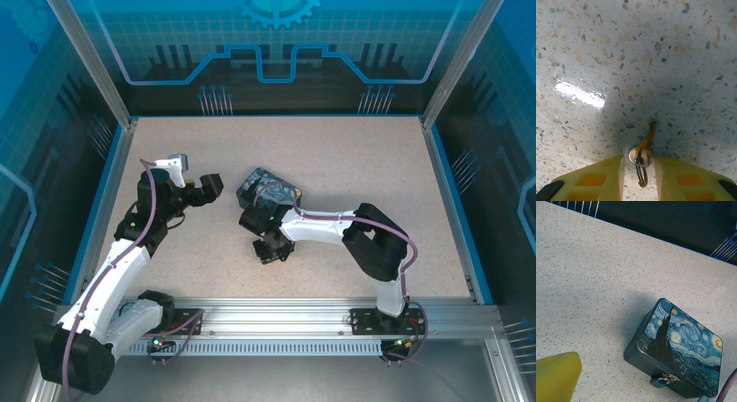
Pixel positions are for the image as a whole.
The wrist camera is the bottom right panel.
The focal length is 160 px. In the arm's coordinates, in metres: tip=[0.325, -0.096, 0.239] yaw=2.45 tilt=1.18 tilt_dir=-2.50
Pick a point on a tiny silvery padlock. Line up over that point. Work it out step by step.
Tiny silvery padlock: pixel (662, 381)
Going straight down, the gripper lands at: (587, 397)
Error right in the image ≈ 0.119 m
Error up in the image ≈ 0.031 m
Image right, in the arm's axes = (cos(yaw), sin(yaw)) = (cos(2.45), sin(2.45)) = (-0.770, 0.638)
Image up, in the arm's axes = (-sin(yaw), cos(yaw)) = (-0.638, -0.770)
Move = error right × image right + error up × image up = 0.119 × (-0.770, 0.638) + 0.031 × (-0.638, -0.770) = (-0.111, 0.052) m
Target = tip + move = (0.325, -0.096) + (-0.111, 0.052) = (0.214, -0.044) m
Length of the move = √((-0.111)² + 0.052²) = 0.123 m
Lined up already (within 0.02 m)? 0.123 ≥ 0.02, so no
